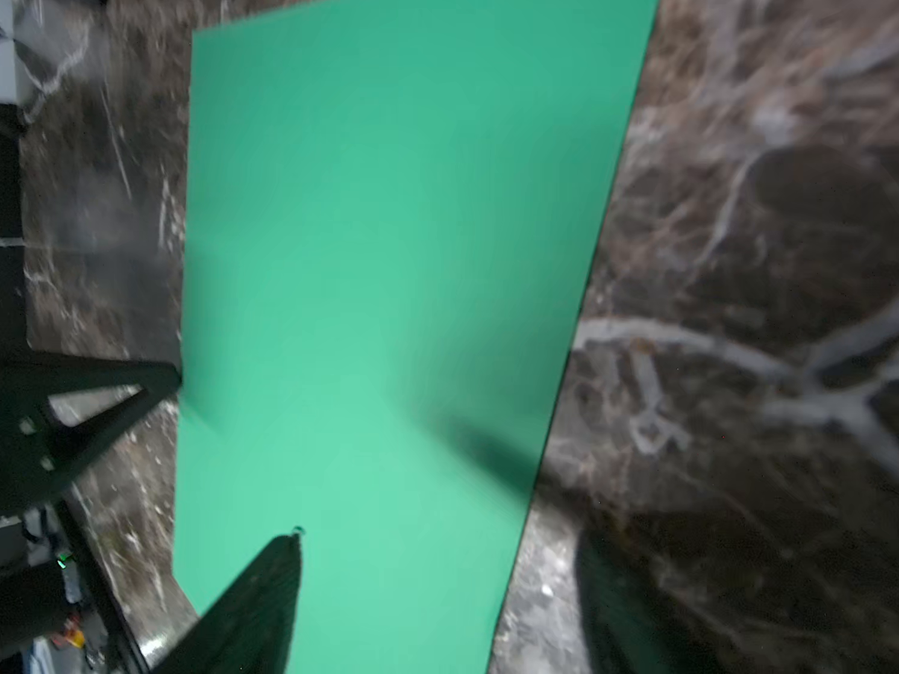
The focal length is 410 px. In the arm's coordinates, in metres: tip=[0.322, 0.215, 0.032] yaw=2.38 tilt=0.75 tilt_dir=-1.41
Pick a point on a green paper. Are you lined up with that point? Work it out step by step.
Green paper: at (410, 115)
Going straight down, the gripper lands at: (479, 514)
Offset right in the picture ≈ -0.022 m
Offset up in the picture ≈ 0.106 m
Picture right, in the arm's axes = (cos(yaw), sin(yaw)) = (cos(2.38), sin(2.38)) = (-0.724, 0.690)
Picture up, in the arm's axes = (-sin(yaw), cos(yaw)) = (-0.690, -0.724)
Move = offset right * picture right + offset up * picture up = -0.022 * (-0.724, 0.690) + 0.106 * (-0.690, -0.724) = (-0.057, -0.092) m
New position = tip + move = (0.322, 0.215) + (-0.057, -0.092) = (0.265, 0.123) m
Length of the move = sqrt((-0.057)^2 + (-0.092)^2) = 0.108 m
Lined up (within 0.02 m)? 0.108 >= 0.02, so no
